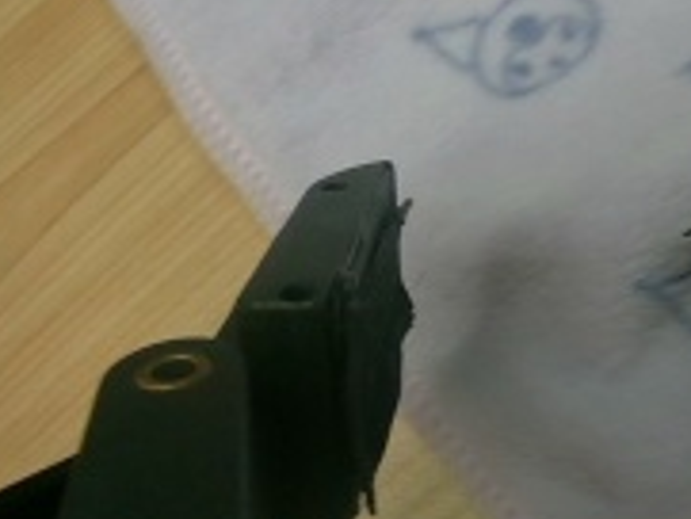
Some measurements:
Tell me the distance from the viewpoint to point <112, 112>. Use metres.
Approximately 0.171 m

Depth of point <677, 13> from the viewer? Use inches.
Approximately 4.6 in

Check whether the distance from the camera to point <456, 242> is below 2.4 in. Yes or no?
No

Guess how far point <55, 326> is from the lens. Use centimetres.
Approximately 16.1 cm

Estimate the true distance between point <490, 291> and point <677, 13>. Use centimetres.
Approximately 5.1 cm

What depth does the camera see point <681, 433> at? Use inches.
Approximately 3.7 in

